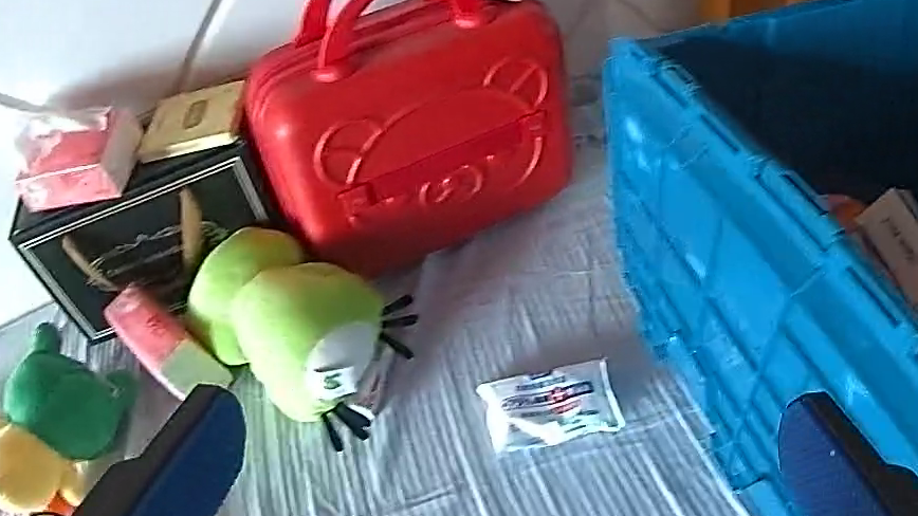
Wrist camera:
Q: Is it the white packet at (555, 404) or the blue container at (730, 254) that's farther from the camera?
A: The white packet
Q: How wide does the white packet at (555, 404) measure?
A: Approx. 6.3 centimetres
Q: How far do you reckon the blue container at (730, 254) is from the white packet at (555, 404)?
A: Approx. 26.8 centimetres
